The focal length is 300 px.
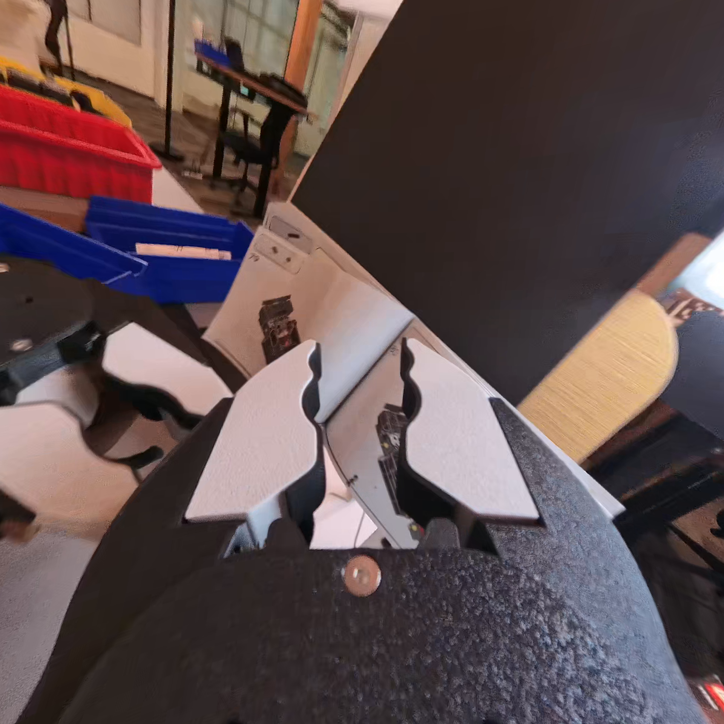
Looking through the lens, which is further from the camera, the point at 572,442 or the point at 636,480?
the point at 636,480

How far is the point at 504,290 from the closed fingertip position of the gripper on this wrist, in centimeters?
12.9

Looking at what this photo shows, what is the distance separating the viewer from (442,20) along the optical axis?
0.24 meters

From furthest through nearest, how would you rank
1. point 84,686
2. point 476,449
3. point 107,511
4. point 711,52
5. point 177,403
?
point 711,52, point 177,403, point 107,511, point 476,449, point 84,686

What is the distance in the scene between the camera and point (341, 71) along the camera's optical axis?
176.72 inches

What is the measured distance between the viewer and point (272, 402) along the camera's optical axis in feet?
0.30

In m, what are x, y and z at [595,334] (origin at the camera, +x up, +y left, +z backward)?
(0.017, -0.147, -0.191)

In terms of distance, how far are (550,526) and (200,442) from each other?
0.08m

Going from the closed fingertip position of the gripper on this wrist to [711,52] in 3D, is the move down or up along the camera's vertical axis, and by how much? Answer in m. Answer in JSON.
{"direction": "up", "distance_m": 0.164}

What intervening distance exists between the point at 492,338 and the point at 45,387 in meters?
0.25

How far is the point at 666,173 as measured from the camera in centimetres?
17.6

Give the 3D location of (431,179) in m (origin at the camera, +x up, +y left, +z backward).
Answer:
(0.144, -0.055, -0.240)

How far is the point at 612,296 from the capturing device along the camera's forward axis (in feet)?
0.61

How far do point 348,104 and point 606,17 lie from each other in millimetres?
192

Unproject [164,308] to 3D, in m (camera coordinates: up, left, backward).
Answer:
(0.096, 0.356, -0.548)

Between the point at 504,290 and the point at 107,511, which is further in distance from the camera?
the point at 504,290

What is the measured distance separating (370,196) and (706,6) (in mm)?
217

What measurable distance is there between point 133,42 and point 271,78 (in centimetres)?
457.3

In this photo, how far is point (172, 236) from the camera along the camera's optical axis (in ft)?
2.17

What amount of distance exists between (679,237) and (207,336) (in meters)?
0.38

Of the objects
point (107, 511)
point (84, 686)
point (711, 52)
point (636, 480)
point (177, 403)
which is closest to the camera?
point (84, 686)

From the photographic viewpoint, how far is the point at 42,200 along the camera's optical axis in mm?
547

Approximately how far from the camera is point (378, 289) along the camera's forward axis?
0.23 metres

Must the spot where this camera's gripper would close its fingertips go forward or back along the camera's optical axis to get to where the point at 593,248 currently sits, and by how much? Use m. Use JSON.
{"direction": "forward", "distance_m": 0.047}

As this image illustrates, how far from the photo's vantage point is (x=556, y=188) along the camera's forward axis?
201 millimetres

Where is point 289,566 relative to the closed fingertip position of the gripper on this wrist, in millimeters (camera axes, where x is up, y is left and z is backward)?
(-42, 12, 94)

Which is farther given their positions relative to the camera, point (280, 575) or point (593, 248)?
point (593, 248)
